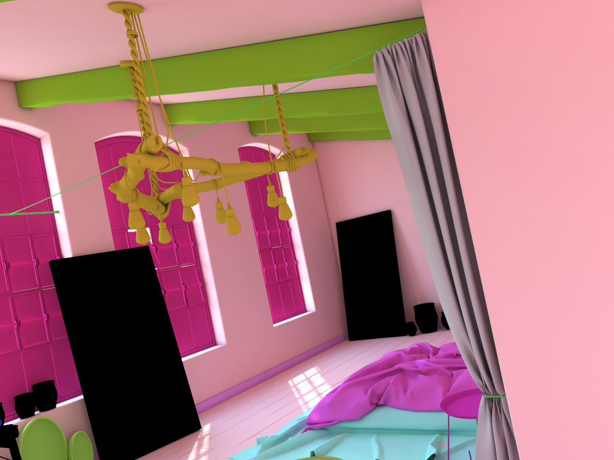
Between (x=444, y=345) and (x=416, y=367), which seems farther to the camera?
(x=444, y=345)

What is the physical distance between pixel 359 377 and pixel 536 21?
3812mm

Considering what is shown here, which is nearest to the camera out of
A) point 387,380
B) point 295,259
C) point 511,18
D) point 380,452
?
point 511,18

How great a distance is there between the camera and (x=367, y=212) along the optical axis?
9819 mm

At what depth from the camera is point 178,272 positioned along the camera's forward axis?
7264mm

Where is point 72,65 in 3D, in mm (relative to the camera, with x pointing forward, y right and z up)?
(4735, -2091, 1520)

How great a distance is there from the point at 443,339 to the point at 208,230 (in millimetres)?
3939

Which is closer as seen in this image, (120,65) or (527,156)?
(527,156)

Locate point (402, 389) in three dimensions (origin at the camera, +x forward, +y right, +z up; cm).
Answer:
(481, 86, -139)

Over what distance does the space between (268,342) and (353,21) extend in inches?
228

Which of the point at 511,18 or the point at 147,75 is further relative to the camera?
the point at 147,75

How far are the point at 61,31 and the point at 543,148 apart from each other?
10.3 feet

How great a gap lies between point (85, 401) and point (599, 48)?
528cm

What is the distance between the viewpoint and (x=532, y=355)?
8.69 ft

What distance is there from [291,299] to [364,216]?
2.05m

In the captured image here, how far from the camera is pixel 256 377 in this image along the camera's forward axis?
25.5 feet

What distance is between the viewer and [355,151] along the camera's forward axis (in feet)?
32.3

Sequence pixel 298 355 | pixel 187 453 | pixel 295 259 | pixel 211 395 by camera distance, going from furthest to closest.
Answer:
pixel 295 259 → pixel 298 355 → pixel 211 395 → pixel 187 453

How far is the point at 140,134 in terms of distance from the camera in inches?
276

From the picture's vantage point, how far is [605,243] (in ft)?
7.98

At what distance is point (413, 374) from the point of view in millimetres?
4968

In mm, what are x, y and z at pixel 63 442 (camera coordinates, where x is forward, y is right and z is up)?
(5128, -2345, -1991)

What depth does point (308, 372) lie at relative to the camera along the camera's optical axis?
7.83 metres
